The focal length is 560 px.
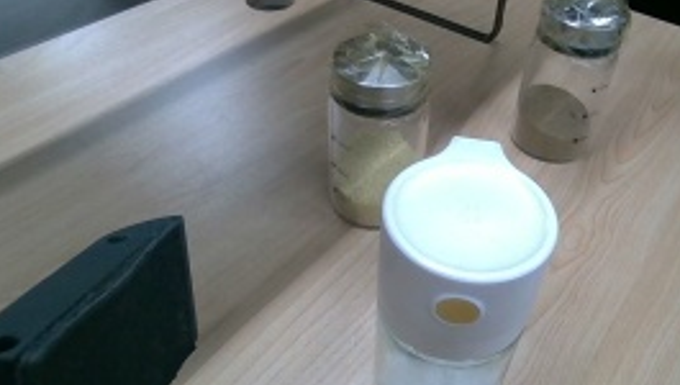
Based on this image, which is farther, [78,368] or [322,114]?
[322,114]

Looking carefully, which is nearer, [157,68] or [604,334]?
[604,334]

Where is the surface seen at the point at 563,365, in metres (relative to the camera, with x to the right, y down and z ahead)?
(0.151, 0.117, 0.362)

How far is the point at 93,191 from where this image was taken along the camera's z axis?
49.0 centimetres

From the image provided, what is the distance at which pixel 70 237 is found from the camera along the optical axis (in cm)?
45.3

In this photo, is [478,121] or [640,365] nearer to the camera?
[640,365]

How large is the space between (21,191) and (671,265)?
0.54 meters

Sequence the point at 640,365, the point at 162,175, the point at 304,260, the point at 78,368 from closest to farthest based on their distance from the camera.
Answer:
the point at 78,368 < the point at 640,365 < the point at 304,260 < the point at 162,175

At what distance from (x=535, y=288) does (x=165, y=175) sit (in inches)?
14.26

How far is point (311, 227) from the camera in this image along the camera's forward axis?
45.9cm

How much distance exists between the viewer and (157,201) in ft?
1.58

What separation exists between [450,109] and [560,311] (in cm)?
25.9

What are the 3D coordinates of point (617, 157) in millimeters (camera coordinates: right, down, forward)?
(272, -34, 522)

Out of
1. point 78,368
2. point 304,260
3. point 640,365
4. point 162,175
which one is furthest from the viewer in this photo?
point 162,175

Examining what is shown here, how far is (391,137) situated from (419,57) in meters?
0.06

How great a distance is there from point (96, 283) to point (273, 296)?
34.1cm

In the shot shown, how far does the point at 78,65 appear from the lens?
2.079 feet

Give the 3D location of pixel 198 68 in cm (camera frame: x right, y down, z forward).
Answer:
(-15.2, -13.6, 63.2)

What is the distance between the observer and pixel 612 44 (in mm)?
452

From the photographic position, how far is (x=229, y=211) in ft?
1.55

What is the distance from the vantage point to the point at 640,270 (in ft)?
1.38

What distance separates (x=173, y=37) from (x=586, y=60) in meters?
0.47

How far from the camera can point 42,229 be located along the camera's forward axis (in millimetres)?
459
